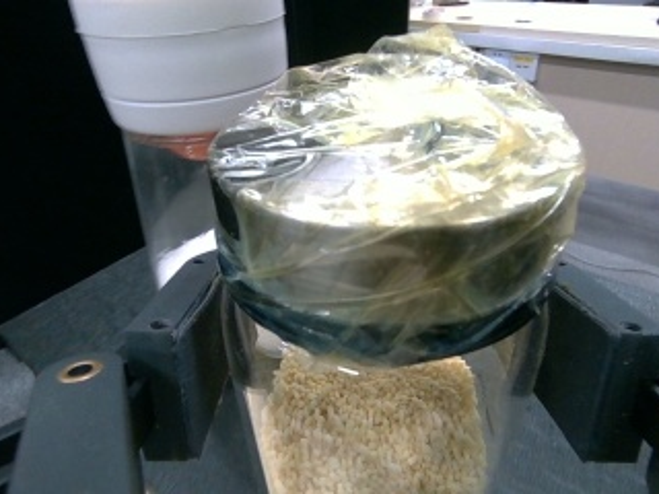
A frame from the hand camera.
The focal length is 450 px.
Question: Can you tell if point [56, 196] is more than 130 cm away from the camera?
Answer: nope

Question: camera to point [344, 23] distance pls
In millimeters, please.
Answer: about 1283 mm

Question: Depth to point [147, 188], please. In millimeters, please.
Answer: about 145 mm

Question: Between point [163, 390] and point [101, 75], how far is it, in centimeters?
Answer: about 9.7 cm

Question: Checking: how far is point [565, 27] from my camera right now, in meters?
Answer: about 1.328 m

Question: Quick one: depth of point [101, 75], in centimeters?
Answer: about 12.4 cm

